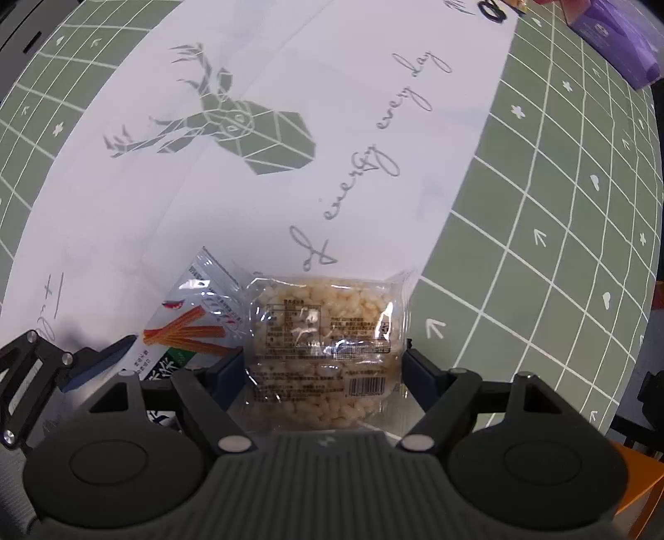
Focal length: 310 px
**Question:** I want to know how far the point at (176,136) is from the camera.
**Answer:** Depth: 187 millimetres.

**Question:** I want to know how far the point at (310,257) is from the camera.
**Answer:** Depth: 187 millimetres.

**Question:** I want to know how far the point at (513,416) is from the camera.
**Answer:** Depth: 63 millimetres.

**Question:** I want to know how far the point at (526,188) is from the camera.
**Answer:** Depth: 197 millimetres.

**Question:** I want to know how far the point at (284,327) is from the camera.
**Answer:** Depth: 124 millimetres.

